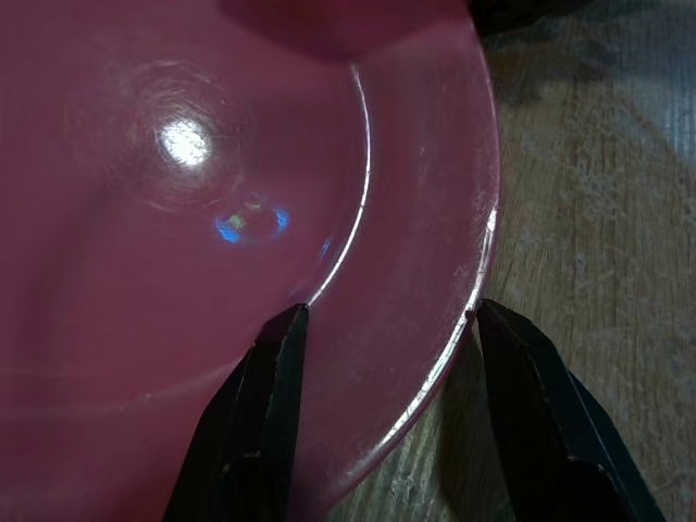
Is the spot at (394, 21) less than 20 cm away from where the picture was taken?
yes
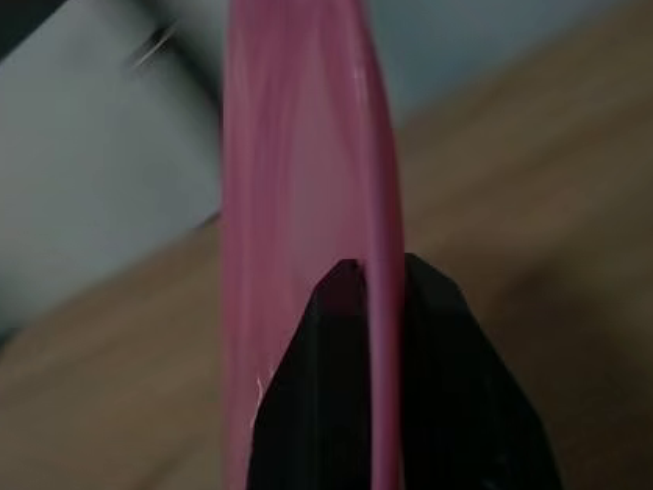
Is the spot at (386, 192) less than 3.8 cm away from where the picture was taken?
no
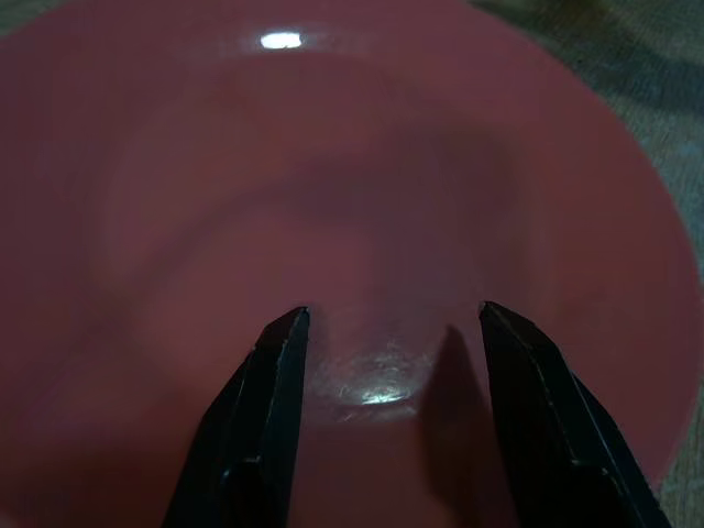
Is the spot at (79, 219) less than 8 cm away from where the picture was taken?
no
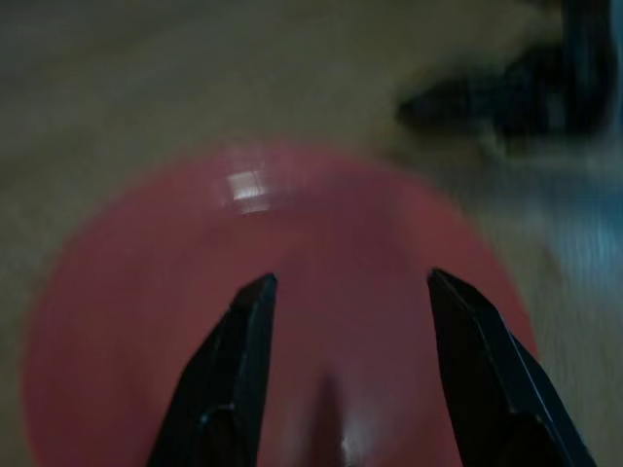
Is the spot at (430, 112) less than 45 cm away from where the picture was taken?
yes
